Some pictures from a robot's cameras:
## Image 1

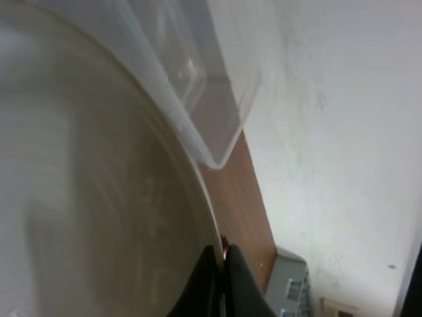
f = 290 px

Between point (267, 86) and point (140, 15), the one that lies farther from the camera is point (267, 86).
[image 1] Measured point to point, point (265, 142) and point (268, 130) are 3.8 cm apart.
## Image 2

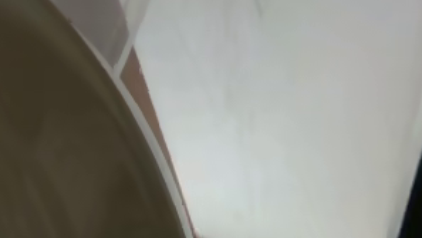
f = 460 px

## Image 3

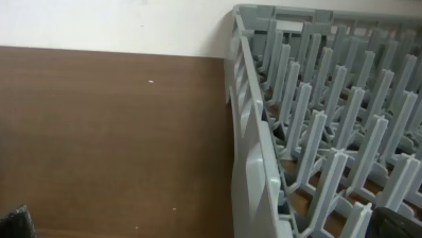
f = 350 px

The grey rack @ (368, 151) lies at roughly 32.0 cm from the camera.
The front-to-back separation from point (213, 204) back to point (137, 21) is 24.6 cm.
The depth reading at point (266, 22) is 54.0 cm.
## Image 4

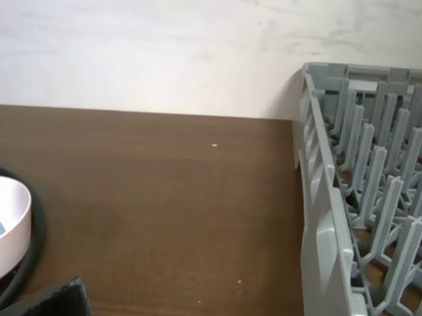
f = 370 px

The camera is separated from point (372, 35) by 52.6 cm.
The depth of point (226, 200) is 42.0 cm.
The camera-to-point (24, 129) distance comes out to 58.9 cm.
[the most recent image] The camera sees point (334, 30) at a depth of 53.1 cm.
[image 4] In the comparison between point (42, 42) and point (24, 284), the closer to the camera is point (24, 284).
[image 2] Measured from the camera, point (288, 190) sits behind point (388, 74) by 21.1 cm.
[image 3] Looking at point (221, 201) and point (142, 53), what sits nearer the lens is point (221, 201).
